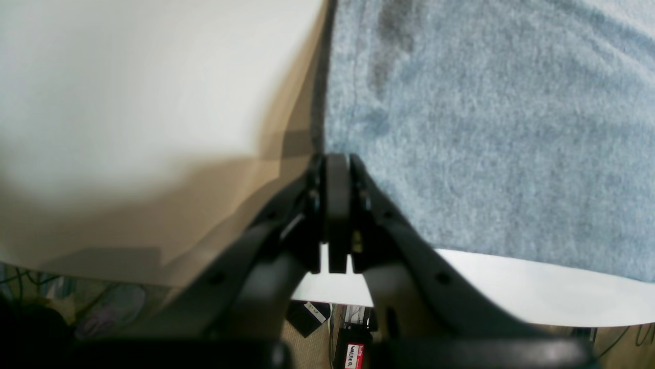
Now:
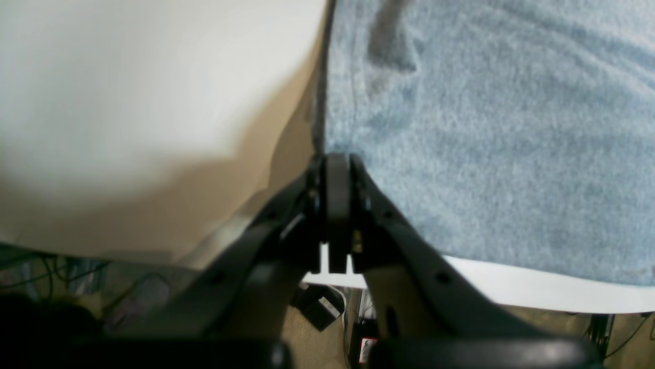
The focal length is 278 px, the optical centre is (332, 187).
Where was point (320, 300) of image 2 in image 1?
[305, 305]
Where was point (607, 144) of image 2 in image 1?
[624, 133]
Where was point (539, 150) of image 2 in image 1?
[562, 137]
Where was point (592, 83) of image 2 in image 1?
[609, 70]
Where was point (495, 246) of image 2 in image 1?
[516, 241]
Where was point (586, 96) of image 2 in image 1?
[605, 82]
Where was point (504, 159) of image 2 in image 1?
[526, 146]
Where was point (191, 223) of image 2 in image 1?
[181, 217]
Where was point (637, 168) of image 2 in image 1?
[651, 158]
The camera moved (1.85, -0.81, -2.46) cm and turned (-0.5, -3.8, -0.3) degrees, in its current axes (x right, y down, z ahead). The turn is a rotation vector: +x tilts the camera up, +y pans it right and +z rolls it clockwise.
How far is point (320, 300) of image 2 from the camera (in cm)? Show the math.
Same point in image 1: (305, 305)
Lens distortion: small
With the camera's turn undone = (305, 305) rotated by (0.5, 3.8, 0.3) degrees = (323, 302)
Shift in x = 323 - 320 = 3 px, too small to triangulate
Estimated depth: about 97.7 cm
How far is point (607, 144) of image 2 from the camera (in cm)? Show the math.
Same point in image 1: (624, 133)
Lens distortion: too large to triangulate
Estimated depth: about 22.1 cm
